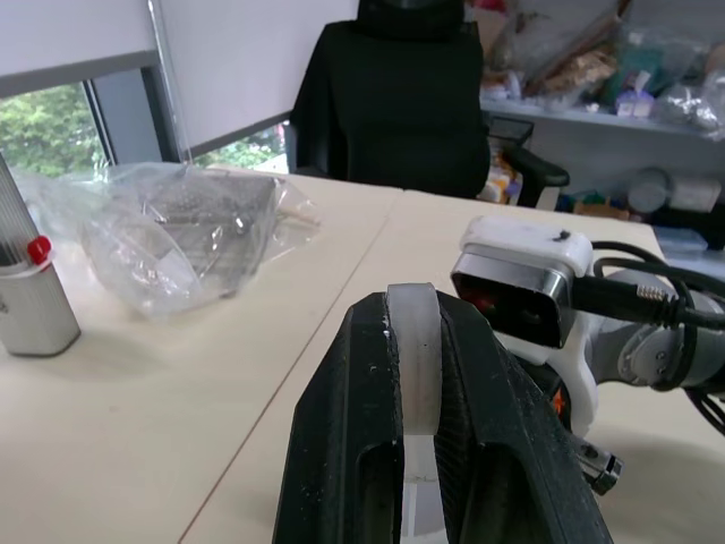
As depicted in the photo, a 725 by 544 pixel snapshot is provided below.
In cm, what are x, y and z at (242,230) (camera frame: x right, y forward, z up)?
(-13.0, 48.6, 4.7)

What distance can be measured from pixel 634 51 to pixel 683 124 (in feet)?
0.962

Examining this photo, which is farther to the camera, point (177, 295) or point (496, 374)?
point (177, 295)

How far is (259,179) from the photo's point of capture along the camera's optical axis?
0.536 m

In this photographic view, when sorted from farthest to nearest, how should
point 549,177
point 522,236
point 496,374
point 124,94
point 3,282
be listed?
point 549,177
point 124,94
point 3,282
point 522,236
point 496,374

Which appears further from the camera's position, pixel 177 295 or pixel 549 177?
pixel 549 177

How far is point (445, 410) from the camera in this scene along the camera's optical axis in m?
0.072

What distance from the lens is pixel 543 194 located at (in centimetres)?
119.3

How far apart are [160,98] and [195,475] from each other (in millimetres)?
730

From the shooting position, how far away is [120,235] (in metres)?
0.398

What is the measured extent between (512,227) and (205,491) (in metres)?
0.251

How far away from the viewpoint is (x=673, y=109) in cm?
138.8

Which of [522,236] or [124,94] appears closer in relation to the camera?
[522,236]

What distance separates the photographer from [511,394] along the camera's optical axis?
0.064 metres

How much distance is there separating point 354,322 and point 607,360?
19.3 centimetres

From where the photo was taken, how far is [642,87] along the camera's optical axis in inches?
57.50

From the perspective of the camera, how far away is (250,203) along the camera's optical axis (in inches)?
20.17

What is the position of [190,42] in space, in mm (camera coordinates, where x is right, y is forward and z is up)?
(-332, 855, 449)

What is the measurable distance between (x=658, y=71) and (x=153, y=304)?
171.6cm

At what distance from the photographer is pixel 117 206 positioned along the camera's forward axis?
406 mm

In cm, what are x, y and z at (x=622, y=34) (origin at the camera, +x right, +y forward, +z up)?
(85.6, 145.6, 79.2)

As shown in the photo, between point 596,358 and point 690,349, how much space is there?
53 mm

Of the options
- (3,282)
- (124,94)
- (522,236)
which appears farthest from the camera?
(124,94)
